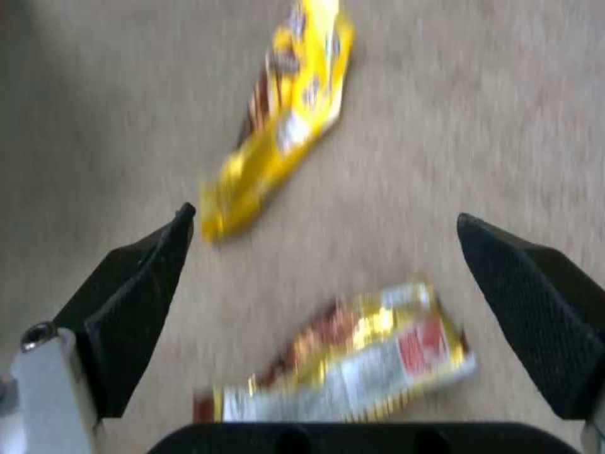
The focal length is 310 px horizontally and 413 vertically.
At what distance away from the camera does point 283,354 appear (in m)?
0.222

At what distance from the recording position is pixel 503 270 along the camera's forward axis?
0.094 meters

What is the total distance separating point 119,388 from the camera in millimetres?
76

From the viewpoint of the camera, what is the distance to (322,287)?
0.795 ft

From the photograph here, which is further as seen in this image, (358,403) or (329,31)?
(329,31)

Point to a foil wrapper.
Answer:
(358, 369)

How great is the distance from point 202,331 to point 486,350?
0.215 meters

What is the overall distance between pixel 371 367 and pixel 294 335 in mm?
59

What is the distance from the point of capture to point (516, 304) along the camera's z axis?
89 millimetres

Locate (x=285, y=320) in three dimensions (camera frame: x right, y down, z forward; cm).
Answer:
(-1.4, 5.4, 23.7)

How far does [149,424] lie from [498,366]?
257 millimetres

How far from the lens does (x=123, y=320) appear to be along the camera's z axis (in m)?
0.078

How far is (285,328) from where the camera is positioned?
235 mm

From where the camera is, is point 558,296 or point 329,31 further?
point 329,31

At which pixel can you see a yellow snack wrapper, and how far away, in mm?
[283,120], 269 mm

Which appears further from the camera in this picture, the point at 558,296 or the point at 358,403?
the point at 358,403

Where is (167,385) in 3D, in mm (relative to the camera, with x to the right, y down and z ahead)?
(-100, 88, 225)

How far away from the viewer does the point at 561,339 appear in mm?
74

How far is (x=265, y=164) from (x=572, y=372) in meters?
0.218
